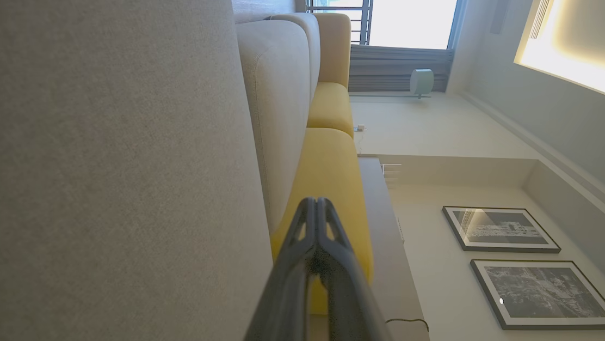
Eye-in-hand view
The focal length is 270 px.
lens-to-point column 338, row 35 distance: 2.4 metres.
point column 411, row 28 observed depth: 3.0 metres.
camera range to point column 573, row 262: 1.3 metres.
